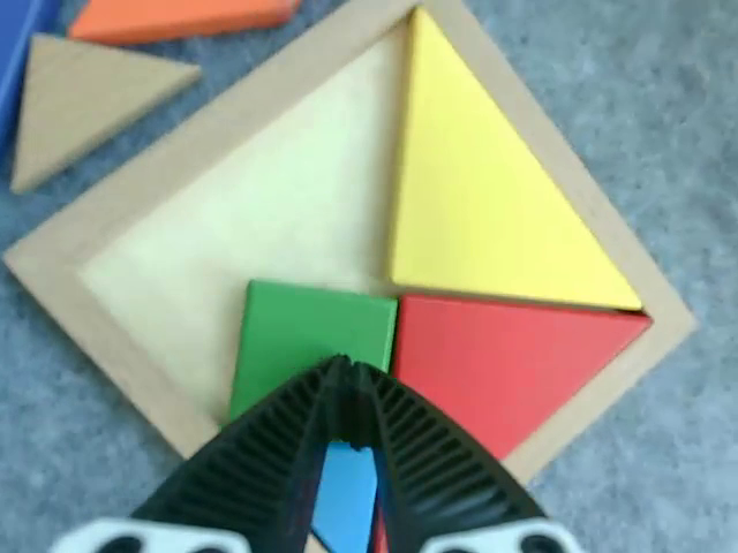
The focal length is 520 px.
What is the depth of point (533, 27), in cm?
13.8
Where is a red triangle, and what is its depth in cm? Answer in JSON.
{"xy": [507, 358], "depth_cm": 12.9}
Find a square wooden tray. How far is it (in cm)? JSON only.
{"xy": [81, 312], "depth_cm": 11.1}
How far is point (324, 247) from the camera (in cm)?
12.6
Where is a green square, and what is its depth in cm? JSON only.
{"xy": [313, 334], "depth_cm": 12.0}
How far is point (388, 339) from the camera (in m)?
0.124
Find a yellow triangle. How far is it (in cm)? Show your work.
Location: (484, 220)
Opposite edges: (387, 263), (533, 155)
Span in pixels = sqrt((533 - 387)^2 + (263 - 155)^2) = 182 px
Physical span ≈ 4.6 cm
Distance from the camera = focal length * physical span / span in pixels = 520 * 4.6 / 182 = 13.1 cm
